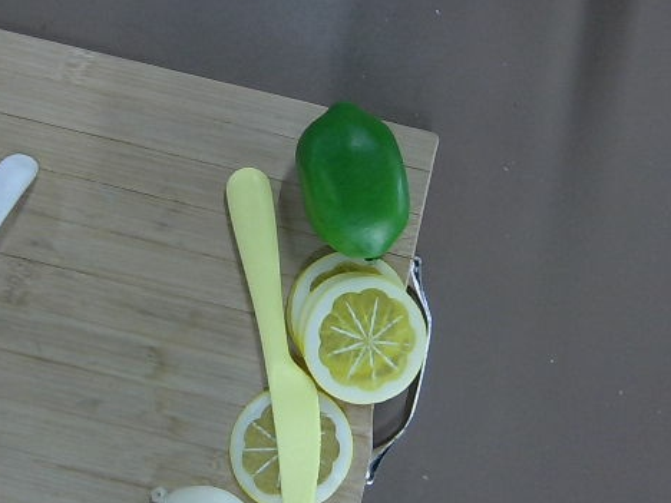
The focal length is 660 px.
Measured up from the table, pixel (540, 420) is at 0 millimeters.
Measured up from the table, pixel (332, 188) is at 58 millimeters.
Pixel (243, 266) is 20 millimeters above the table.
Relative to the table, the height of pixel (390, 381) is 30 millimeters.
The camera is 344 millimeters above the table.
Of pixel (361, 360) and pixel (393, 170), pixel (361, 360) is lower.
